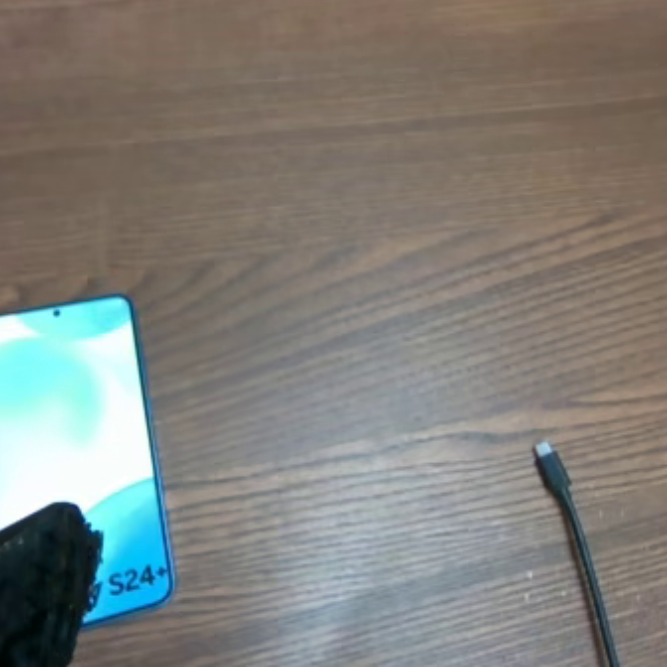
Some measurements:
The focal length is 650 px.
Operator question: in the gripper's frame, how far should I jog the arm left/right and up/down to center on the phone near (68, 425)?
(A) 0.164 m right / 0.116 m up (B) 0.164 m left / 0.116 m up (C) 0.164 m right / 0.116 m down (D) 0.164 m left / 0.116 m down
D
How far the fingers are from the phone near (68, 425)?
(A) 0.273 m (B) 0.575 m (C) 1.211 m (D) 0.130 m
A
